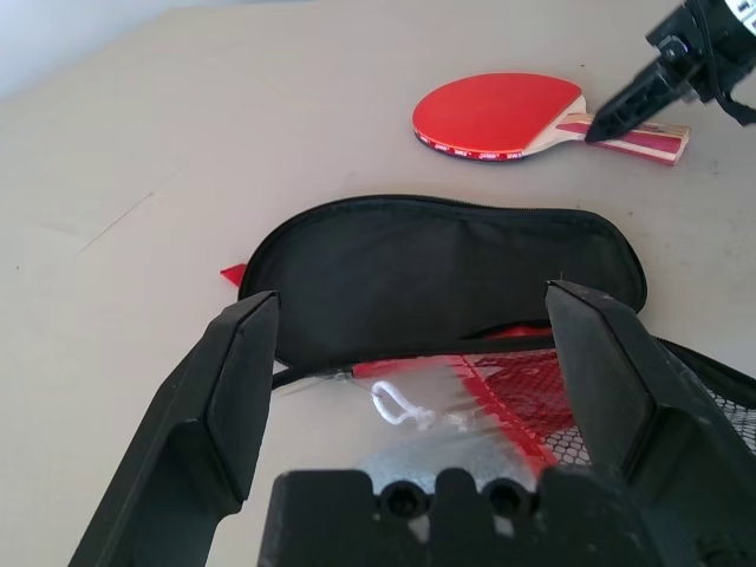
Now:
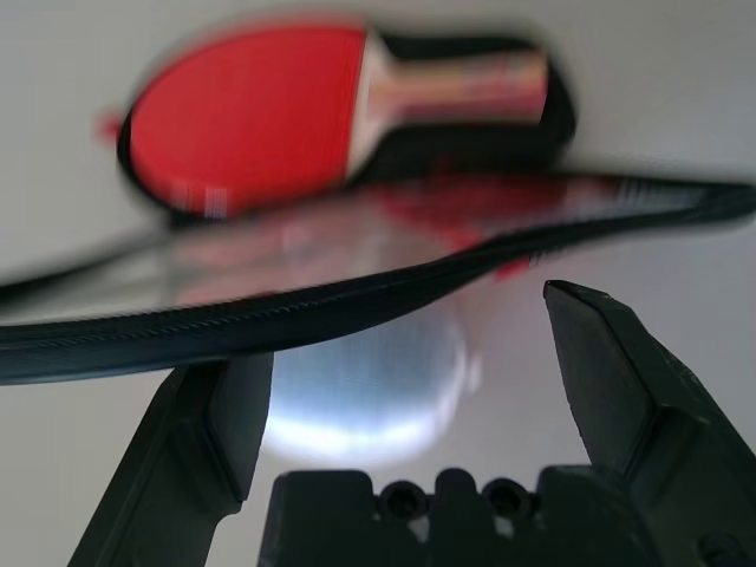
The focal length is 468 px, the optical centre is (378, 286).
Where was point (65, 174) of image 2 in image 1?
[184, 305]
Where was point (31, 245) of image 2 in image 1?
[146, 366]
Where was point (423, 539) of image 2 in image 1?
on the gripper
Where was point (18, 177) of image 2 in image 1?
[146, 305]
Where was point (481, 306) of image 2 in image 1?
hidden
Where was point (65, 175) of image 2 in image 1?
[184, 306]
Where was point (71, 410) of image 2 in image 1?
hidden
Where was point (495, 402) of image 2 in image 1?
out of view
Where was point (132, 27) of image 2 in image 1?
[257, 187]
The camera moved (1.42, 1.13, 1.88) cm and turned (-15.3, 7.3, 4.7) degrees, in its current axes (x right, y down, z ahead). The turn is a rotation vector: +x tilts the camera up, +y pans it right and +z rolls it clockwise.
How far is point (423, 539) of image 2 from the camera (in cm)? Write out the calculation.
Same point in image 1: it moves with the camera, so can't triangulate
Estimated depth ≈ 5.6 cm
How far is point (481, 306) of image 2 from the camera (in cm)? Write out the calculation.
Same point in image 1: hidden, so can't triangulate
Estimated depth ≈ 23.8 cm
